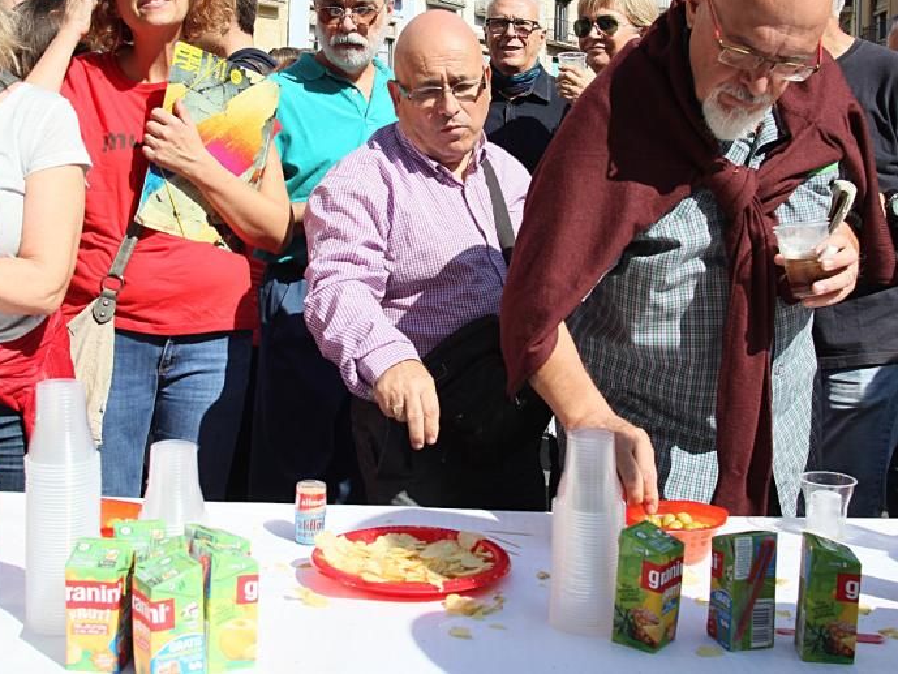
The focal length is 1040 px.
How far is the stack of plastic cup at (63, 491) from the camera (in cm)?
134.3
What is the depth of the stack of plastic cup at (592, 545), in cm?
139.9
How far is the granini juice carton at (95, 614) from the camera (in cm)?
125.2
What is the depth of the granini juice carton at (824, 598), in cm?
134.0
